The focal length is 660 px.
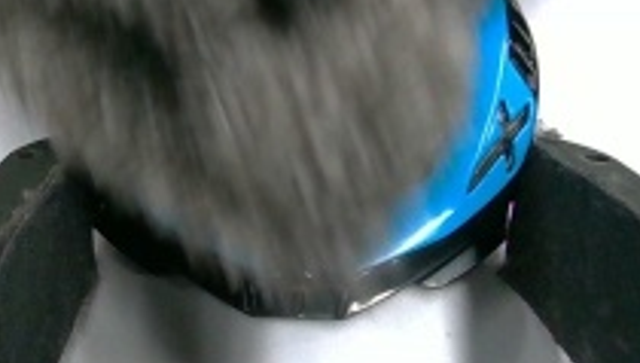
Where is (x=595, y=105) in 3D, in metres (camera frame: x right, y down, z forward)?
(0.050, -0.014, 0.127)

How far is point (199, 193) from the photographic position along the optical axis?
7.7 centimetres

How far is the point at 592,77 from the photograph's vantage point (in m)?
0.129

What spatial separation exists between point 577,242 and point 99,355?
0.222 ft

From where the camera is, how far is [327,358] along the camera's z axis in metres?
0.102

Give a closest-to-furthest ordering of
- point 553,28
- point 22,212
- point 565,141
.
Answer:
point 22,212 < point 565,141 < point 553,28

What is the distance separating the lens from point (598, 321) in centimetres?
7.7

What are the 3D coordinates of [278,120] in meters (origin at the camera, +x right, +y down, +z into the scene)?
(-0.005, -0.007, 0.072)

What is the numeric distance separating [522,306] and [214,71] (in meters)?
0.066

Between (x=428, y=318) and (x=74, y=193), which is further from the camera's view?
(x=428, y=318)

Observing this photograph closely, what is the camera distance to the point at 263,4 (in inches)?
2.69

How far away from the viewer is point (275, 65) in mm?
70

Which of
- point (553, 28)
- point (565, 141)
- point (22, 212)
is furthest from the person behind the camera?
point (553, 28)

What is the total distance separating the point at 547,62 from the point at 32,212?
99 millimetres

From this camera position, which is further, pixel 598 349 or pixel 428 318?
pixel 428 318

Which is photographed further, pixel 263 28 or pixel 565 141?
pixel 565 141

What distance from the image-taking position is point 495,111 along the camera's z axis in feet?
0.283

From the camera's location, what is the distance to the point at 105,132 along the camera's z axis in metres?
0.075

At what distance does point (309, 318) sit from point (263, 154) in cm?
3.8

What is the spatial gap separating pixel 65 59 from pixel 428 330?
6.7cm

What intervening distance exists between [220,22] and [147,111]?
0.014m

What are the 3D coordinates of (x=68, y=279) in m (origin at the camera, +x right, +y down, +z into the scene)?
(-0.032, 0.012, 0.082)

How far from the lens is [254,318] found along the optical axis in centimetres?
10.3
